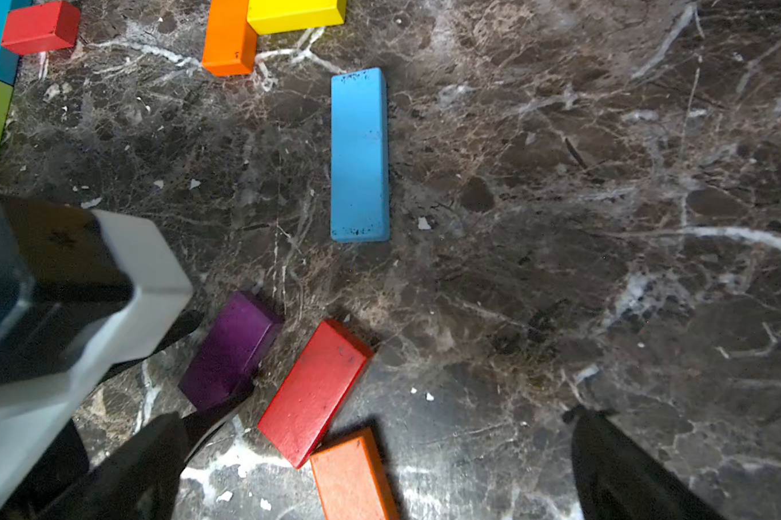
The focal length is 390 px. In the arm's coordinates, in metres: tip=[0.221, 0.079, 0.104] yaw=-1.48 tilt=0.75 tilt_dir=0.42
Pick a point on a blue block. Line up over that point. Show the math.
Blue block: pixel (358, 155)
Going straight down, the gripper lands at: (430, 374)
Offset right in the image ≈ -0.032 m
Offset up in the image ≈ 0.101 m
Image right, in the arm's axes = (cos(yaw), sin(yaw)) = (cos(-1.48), sin(-1.48)) = (0.091, -0.996)
Image up, in the arm's axes = (-sin(yaw), cos(yaw)) = (0.996, 0.091)
Move = offset right · image right + offset up · image up = -0.032 · (0.091, -0.996) + 0.101 · (0.996, 0.091) = (0.098, 0.041) m
Goal = tip + move = (0.221, 0.079) + (0.098, 0.041) = (0.319, 0.120) m
Distance to move = √(0.098² + 0.041²) = 0.106 m
Lined up to begin with (within 0.02 m)? 0.106 ≥ 0.02, so no
